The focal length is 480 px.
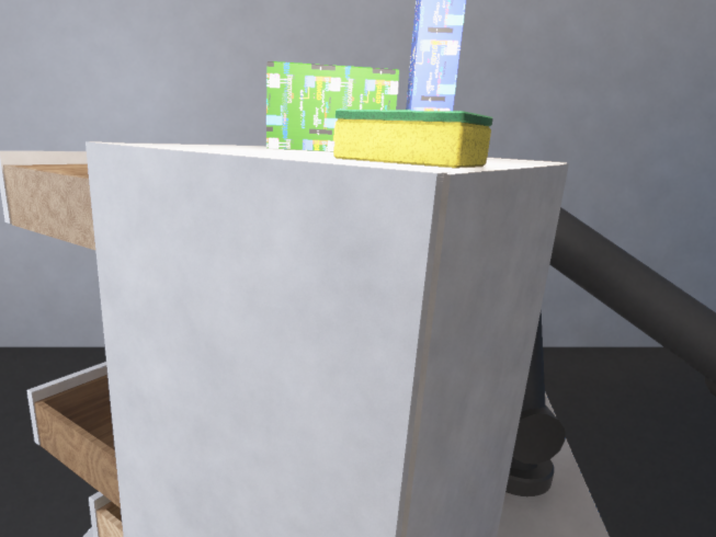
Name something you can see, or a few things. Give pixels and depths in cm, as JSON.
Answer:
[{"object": "box", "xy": [317, 100], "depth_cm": 46.0}, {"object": "sponge", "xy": [412, 137], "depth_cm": 29.8}]

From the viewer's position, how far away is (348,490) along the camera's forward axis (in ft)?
1.007

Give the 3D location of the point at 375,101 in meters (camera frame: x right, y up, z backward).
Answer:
(0.016, 0.158, -0.468)

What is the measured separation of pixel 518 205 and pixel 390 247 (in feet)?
0.494

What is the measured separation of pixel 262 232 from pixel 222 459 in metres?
0.194

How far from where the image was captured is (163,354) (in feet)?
1.274

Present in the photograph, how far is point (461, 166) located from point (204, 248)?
0.180 m

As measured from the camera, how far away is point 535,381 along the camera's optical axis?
0.784 metres

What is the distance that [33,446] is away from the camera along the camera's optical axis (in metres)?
1.957

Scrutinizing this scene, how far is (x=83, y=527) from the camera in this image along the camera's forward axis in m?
1.576

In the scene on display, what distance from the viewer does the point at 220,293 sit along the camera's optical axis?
33.6cm

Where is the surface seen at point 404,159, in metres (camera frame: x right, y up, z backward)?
(0.028, 0.067, -0.304)

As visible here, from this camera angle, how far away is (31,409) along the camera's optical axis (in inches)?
24.80

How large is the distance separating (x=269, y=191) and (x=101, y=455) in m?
0.445

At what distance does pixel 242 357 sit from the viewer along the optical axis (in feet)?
1.105

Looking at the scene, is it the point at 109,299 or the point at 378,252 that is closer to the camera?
the point at 378,252
